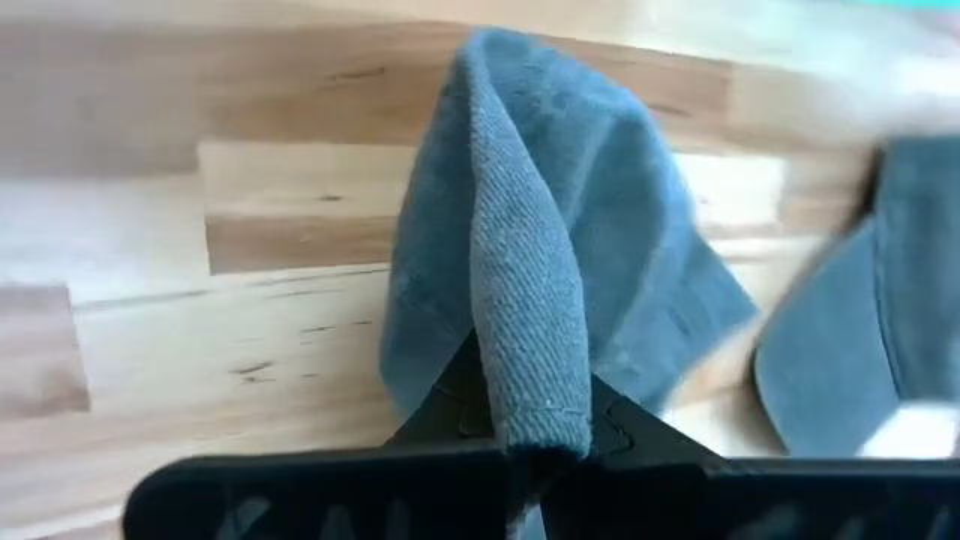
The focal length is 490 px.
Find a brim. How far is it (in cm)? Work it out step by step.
Pixel: (821, 366)
Endpoints: (758, 351), (881, 334)
Span in the image = √((881 − 758)² + (351 − 334)²) = 124 px
Actual span ≈ 7.3 cm
Distance from the camera = focal length × actual span / span in the image = 490 × 7.3 / 124 = 28.8 cm
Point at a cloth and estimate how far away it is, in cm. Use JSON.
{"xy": [555, 255], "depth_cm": 8.1}
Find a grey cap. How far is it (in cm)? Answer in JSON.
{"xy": [858, 353], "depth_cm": 29.2}
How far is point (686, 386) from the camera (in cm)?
28.4
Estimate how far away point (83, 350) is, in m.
0.155
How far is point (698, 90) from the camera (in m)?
0.231
